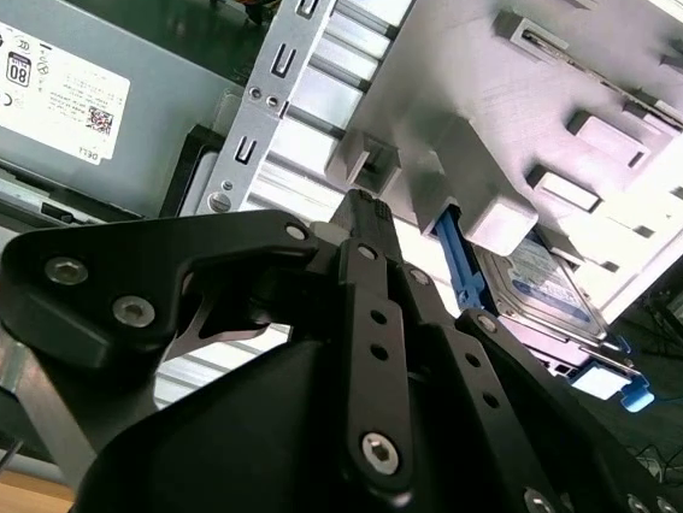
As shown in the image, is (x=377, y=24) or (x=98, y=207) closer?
(x=98, y=207)

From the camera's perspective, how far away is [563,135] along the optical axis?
0.35 m

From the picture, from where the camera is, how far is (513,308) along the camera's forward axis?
0.851 feet

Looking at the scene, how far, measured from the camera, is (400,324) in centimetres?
9.7

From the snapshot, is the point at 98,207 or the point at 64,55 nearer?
the point at 64,55

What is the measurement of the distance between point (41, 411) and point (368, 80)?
31.1cm

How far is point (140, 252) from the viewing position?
85 mm

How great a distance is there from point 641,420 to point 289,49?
2017 millimetres

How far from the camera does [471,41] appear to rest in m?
0.32

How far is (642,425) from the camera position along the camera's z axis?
68.71 inches

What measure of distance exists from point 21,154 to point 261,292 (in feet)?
0.53

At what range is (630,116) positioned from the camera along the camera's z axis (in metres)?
0.34

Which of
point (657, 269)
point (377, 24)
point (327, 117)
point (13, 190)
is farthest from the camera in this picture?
point (657, 269)

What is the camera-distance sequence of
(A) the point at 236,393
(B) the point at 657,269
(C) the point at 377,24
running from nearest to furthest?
1. (A) the point at 236,393
2. (C) the point at 377,24
3. (B) the point at 657,269

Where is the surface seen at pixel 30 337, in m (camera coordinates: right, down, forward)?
(-0.047, 0.012, 0.071)

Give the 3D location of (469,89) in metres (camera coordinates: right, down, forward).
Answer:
(0.090, -0.117, 0.335)

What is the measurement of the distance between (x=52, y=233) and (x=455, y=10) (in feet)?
0.99

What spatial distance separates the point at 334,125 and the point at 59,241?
29.7 cm

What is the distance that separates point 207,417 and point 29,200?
0.19m

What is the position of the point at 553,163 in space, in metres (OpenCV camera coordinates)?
(0.160, -0.071, 0.363)

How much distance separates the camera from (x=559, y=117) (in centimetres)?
34.4

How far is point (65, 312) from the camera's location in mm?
67

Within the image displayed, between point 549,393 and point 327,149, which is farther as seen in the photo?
point 327,149
